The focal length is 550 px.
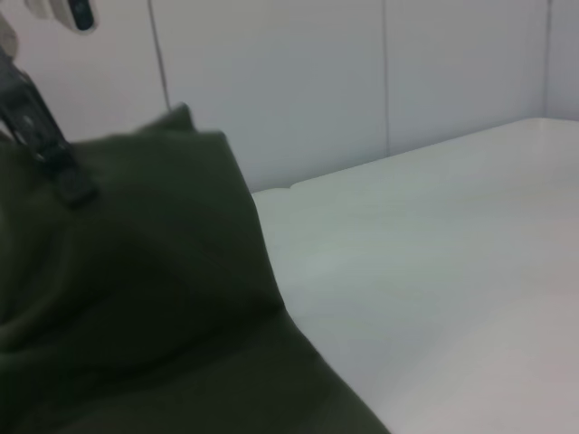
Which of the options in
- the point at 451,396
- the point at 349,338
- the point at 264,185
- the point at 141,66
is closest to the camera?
the point at 451,396

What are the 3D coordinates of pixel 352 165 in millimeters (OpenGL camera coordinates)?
(106, 98, -1000)

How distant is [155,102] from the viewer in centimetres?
80.5

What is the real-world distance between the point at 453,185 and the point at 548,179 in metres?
0.126

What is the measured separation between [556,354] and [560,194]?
38.1 centimetres

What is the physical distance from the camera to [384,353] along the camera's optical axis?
40.8 cm

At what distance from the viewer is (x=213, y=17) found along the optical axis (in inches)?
31.97

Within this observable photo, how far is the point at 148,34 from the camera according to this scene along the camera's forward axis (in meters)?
0.777

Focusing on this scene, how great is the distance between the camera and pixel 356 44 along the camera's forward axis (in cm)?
93.9

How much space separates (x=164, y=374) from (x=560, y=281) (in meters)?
0.343

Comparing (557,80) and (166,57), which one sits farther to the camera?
(557,80)

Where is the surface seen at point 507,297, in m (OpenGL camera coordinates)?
(0.181, -0.066, -0.470)

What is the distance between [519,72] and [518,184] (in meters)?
0.472

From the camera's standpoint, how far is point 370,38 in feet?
3.112

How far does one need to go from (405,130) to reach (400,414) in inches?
30.38

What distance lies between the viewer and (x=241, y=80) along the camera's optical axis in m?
0.859

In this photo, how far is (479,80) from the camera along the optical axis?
1.092 m

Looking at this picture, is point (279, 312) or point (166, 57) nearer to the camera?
point (279, 312)

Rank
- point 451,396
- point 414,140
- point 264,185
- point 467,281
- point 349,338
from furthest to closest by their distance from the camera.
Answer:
point 414,140 > point 264,185 > point 467,281 > point 349,338 > point 451,396

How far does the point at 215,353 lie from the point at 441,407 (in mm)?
169

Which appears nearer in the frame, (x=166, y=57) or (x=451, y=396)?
(x=451, y=396)

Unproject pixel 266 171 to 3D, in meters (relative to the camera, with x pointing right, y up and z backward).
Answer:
(-0.047, 0.081, -0.919)

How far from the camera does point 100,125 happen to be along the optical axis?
2.550 feet
